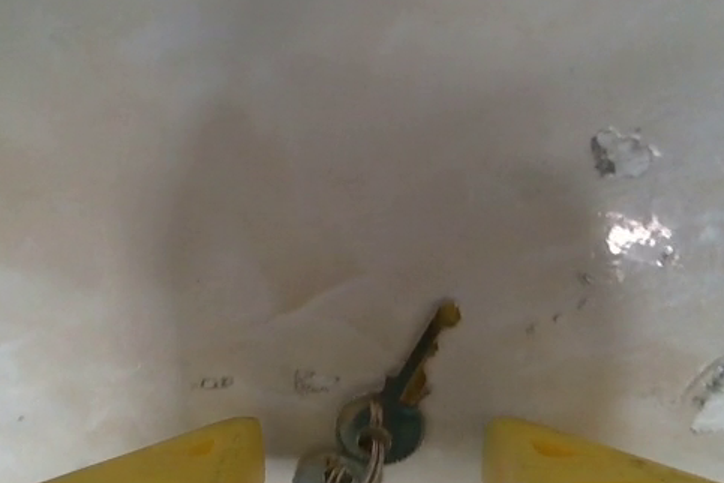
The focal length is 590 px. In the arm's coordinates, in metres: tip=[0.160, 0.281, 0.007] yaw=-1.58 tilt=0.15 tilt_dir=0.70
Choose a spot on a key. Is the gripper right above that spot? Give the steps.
Key: at (415, 366)
Going straight down, the gripper lands at: (374, 446)
Offset right in the picture: about 0.007 m
Offset up in the picture: about 0.015 m
Picture right, in the arm's axes = (cos(yaw), sin(yaw)) = (cos(-1.58), sin(-1.58)) = (-0.009, -1.000)
Picture up, in the arm's axes = (-sin(yaw), cos(yaw)) = (1.000, -0.009)
Move = offset right * picture right + offset up * picture up = 0.007 * (-0.009, -1.000) + 0.015 * (1.000, -0.009) = (0.015, -0.007) m
Target = tip + move = (0.160, 0.281) + (0.015, -0.007) = (0.175, 0.274) m
Distance to move = sqrt(0.015^2 + (-0.007)^2) = 0.017 m
Lined up (within 0.02 m)? 0.017 < 0.02, so yes
